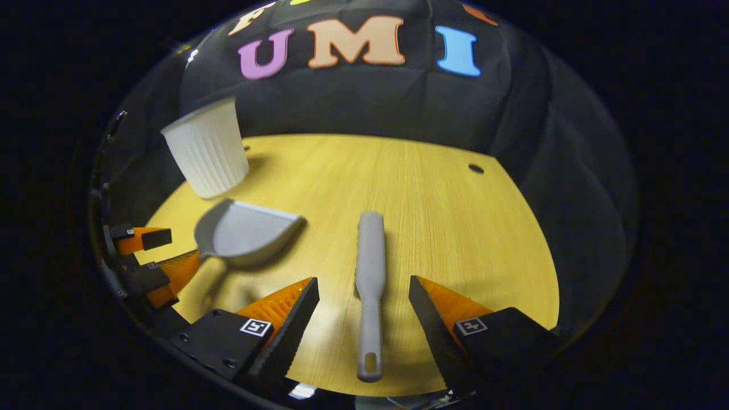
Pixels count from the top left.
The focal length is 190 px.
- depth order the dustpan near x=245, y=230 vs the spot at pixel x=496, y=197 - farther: The spot at pixel x=496, y=197.
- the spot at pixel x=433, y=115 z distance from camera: 417 mm.
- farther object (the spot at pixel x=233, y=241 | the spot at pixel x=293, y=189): The spot at pixel x=293, y=189.
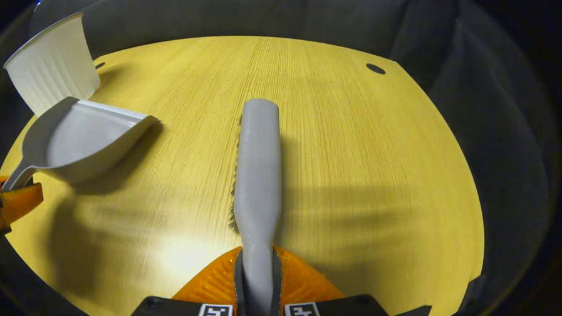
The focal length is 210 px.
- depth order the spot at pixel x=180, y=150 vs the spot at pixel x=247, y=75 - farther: The spot at pixel x=247, y=75.
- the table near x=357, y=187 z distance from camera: 165 mm.
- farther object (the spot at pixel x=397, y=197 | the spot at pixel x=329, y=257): The spot at pixel x=397, y=197.
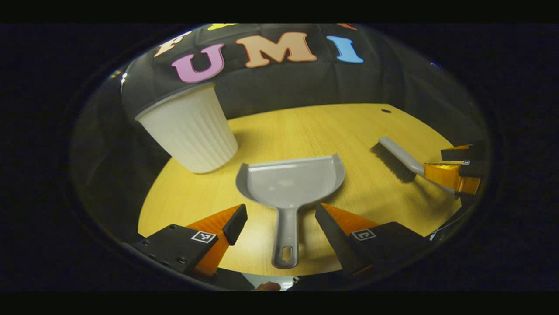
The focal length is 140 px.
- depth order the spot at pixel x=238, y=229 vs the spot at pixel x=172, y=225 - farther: The spot at pixel x=238, y=229.
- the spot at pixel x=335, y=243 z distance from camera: 84 mm.
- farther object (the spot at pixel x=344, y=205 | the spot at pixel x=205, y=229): The spot at pixel x=344, y=205.
